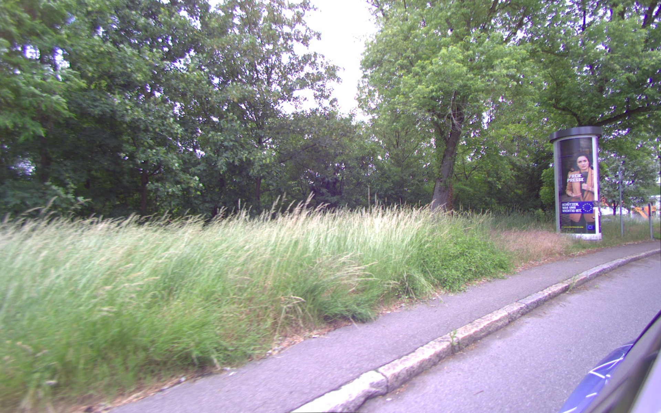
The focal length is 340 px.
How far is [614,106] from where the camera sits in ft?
47.3

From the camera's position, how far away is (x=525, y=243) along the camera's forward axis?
882cm

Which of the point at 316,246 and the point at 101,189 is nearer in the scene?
the point at 316,246

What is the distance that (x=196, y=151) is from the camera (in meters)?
14.6

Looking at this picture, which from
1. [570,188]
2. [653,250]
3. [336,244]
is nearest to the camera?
[336,244]

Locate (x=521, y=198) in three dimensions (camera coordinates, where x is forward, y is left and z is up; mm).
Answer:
(21564, -12322, 265)

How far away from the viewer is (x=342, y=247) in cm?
603

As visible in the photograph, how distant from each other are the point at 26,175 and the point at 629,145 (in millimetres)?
23981

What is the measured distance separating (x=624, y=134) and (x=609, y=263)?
12855 millimetres

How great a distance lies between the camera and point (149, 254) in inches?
182

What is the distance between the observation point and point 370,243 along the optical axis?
205 inches

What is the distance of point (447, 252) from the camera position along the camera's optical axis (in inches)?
248

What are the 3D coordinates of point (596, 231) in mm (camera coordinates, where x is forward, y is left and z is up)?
(12026, -9527, -991)

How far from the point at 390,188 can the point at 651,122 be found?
13451 mm

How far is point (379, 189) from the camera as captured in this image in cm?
2689

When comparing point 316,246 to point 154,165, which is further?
point 154,165

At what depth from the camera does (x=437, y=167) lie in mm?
12531

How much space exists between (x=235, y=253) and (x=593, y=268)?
7288 mm

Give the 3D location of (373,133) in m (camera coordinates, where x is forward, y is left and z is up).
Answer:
(28.80, -3.97, 5.61)

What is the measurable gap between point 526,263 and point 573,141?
23.6ft

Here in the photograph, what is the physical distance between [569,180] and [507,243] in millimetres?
6070

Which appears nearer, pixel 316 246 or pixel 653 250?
pixel 316 246

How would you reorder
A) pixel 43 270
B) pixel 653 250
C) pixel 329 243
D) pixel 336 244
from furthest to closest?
pixel 653 250, pixel 329 243, pixel 336 244, pixel 43 270
